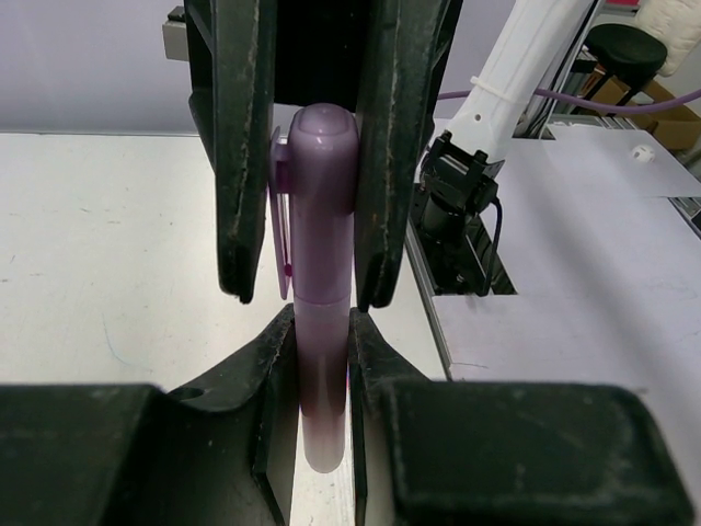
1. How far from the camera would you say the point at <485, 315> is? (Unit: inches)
20.5 inches
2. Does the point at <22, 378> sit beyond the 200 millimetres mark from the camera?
yep
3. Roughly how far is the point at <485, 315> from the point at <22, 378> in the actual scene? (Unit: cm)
49.0 centimetres
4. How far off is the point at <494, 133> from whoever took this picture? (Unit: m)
0.446 metres
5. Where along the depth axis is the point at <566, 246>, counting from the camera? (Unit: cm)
62.9 centimetres
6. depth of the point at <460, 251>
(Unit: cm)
57.2 centimetres
